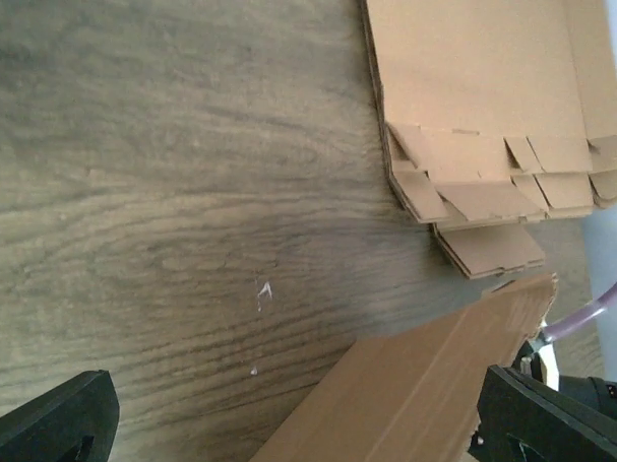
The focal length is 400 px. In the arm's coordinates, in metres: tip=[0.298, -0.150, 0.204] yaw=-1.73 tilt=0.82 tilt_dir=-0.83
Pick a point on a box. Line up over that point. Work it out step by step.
Box: at (389, 418)
Going straight down, the gripper lands at: (130, 346)
Offset right in the image ≈ 0.103 m
Offset up in the image ≈ -0.034 m
Image right, in the arm's axes = (cos(yaw), sin(yaw)) = (cos(-1.73), sin(-1.73)) = (-0.159, -0.987)
Image up, in the arm's axes = (-sin(yaw), cos(yaw)) = (0.987, -0.159)
Move = offset right × image right + offset up × image up = 0.103 × (-0.159, -0.987) + (-0.034) × (0.987, -0.159) = (-0.050, -0.096) m
New position = tip + move = (0.298, -0.150) + (-0.050, -0.096) = (0.248, -0.246) m
Distance to move = √((-0.050)² + (-0.096)²) = 0.108 m
Lined up before the move (within 0.02 m)? 0.108 ≥ 0.02, so no
